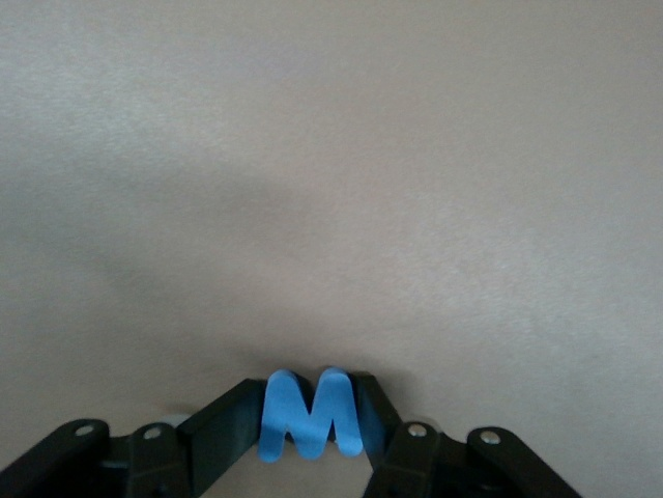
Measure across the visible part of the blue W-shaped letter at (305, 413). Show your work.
Physical size ≈ 3.3 cm
Edge pixels: (262, 416), (355, 411)
Size in pixels = sqrt((355 - 262)^2 + (416 - 411)^2) = 93 px
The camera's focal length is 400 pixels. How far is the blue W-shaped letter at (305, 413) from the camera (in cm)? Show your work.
Depth = focal length * physical size / size in pixels = 400 * 3.3 / 93 = 14.2 cm
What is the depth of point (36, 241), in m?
0.14
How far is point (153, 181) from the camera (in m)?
0.14
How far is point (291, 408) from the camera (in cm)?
14.1
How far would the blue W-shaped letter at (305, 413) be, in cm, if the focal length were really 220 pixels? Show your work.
Depth = focal length * physical size / size in pixels = 220 * 3.3 / 93 = 7.8 cm
